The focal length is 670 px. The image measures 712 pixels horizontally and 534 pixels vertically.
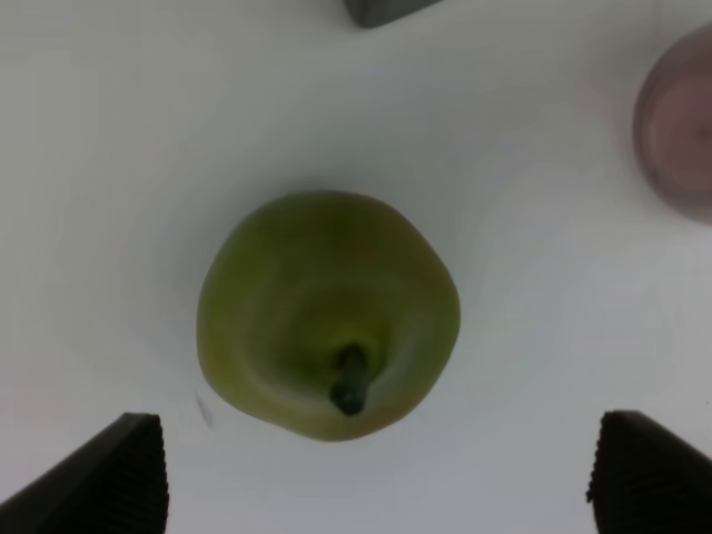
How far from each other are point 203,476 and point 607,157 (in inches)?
6.79

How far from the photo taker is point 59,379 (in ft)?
0.734

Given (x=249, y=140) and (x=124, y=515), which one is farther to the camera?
(x=249, y=140)

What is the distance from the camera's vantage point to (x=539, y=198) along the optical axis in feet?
0.746

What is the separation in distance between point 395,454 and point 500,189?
0.317 feet

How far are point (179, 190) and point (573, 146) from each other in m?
0.131

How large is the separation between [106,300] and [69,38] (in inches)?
3.30

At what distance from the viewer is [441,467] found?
23.3cm

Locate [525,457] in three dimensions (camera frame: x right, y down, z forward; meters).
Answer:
(0.059, 0.067, 0.235)

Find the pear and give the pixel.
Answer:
(328,318)

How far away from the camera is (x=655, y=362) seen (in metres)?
0.234

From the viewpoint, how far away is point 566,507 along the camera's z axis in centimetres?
23.7

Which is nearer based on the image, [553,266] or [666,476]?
[666,476]

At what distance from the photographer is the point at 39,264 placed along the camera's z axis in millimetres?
220

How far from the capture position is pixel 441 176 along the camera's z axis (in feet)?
0.739

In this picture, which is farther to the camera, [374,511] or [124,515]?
[374,511]

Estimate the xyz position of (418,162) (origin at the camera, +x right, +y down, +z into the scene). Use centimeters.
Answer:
(2.1, -3.3, 22.4)

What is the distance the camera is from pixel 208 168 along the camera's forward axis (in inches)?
8.68
